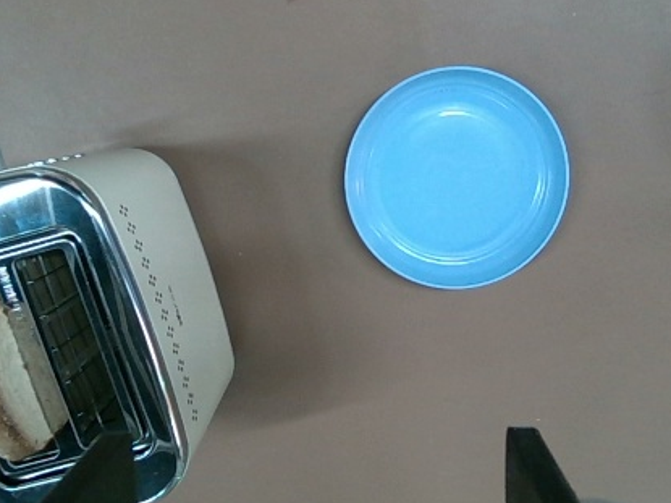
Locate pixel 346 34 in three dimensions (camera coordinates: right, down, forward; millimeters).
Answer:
(10, -192, 542)

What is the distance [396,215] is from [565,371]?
0.228 metres

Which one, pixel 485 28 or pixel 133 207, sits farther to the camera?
pixel 485 28

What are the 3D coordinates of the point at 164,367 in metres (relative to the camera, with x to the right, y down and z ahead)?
(-0.116, 0.079, 0.439)

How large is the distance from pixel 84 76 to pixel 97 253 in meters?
0.227

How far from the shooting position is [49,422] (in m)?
0.436

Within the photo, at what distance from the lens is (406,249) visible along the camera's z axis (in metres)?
0.575

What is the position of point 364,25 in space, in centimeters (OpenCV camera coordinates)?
(2.6, -20.0, 54.0)

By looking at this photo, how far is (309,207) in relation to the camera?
58.1cm

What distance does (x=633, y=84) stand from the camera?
54.1 cm

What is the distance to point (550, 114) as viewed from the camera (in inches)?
21.71

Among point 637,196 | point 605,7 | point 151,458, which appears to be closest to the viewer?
point 151,458

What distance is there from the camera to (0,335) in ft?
1.340

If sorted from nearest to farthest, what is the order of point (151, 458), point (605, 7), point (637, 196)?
point (151, 458), point (605, 7), point (637, 196)

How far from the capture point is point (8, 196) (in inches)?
15.93

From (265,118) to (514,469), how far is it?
0.467 meters

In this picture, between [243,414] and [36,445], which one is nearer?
[36,445]

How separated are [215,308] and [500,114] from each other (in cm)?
30.6

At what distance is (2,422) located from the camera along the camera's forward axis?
39.8 centimetres

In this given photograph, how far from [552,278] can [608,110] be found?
0.164m

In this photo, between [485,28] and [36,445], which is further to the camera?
[485,28]

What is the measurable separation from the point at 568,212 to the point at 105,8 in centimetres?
45.7

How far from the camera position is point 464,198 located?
0.563m
